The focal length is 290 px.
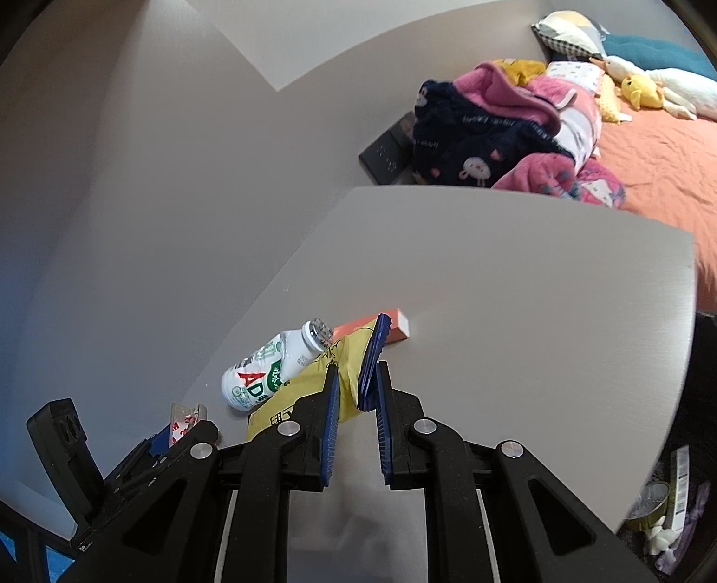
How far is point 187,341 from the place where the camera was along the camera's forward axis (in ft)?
1.258

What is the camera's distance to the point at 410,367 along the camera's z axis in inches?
8.38

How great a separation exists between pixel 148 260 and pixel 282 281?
20.9 cm

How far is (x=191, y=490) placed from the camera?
0.045m

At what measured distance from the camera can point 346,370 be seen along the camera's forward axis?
0.119 metres

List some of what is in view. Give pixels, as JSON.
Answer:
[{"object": "orange sheet", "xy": [659, 166]}, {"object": "crumpled yellow wrapper", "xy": [302, 394]}]

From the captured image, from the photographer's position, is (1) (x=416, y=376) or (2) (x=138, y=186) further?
(2) (x=138, y=186)

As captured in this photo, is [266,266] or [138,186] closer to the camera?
[138,186]

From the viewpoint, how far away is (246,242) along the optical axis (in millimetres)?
403

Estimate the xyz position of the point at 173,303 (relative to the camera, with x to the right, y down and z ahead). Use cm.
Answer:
(-27.3, 1.6, 35.7)

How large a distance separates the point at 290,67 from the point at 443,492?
0.518 meters

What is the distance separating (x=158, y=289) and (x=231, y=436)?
23.1 centimetres

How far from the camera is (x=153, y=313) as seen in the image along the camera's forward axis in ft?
1.116

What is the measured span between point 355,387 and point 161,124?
412mm

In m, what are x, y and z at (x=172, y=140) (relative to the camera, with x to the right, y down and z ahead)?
(-0.255, -0.210, 0.288)

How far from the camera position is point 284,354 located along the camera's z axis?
0.835 ft

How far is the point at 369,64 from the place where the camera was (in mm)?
416

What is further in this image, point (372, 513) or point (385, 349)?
point (385, 349)
